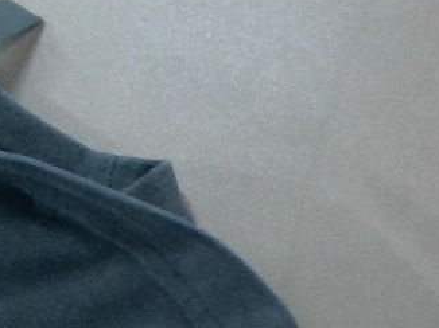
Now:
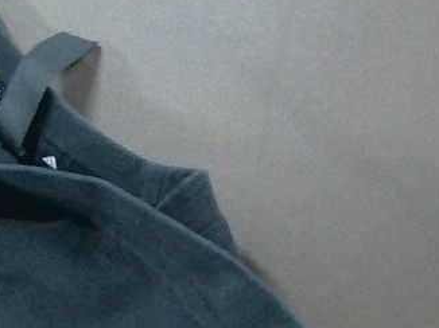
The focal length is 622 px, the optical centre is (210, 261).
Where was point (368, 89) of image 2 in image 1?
out of view
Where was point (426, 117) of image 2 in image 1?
out of view
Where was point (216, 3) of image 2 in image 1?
[270, 9]
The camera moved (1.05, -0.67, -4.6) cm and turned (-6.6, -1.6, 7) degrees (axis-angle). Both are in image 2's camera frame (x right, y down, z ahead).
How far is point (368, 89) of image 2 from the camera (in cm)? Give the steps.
In image 1: out of view, so can't triangulate
Estimated depth ≈ 21.4 cm
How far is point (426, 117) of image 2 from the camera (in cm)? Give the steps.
In image 1: out of view, so can't triangulate
Estimated depth ≈ 21.0 cm
